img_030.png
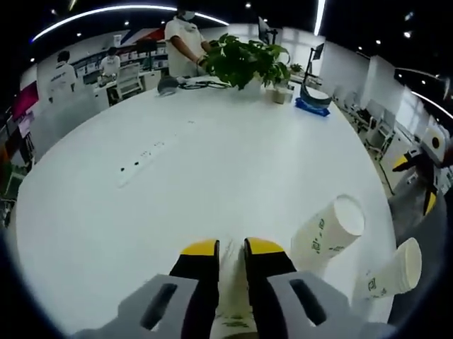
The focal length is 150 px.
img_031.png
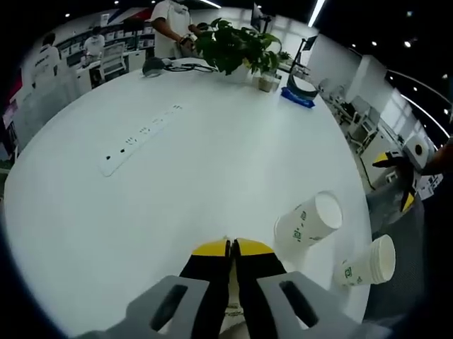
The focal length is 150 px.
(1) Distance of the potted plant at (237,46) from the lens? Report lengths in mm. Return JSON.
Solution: {"value_mm": 403}
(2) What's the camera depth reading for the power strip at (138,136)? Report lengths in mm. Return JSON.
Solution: {"value_mm": 273}
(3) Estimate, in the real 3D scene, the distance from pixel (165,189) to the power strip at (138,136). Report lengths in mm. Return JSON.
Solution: {"value_mm": 155}
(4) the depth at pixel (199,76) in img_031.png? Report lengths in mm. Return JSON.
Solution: {"value_mm": 600}
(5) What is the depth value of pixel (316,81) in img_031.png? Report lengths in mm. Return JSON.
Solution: {"value_mm": 3949}
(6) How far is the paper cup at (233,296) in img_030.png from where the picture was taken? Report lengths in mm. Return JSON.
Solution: {"value_mm": 120}
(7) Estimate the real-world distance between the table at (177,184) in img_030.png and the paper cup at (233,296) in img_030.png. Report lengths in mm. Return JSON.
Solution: {"value_mm": 187}
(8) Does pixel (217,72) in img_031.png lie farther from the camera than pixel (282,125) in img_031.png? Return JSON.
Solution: {"value": true}
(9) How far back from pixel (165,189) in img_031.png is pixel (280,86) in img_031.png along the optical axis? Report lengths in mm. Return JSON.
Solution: {"value_mm": 572}
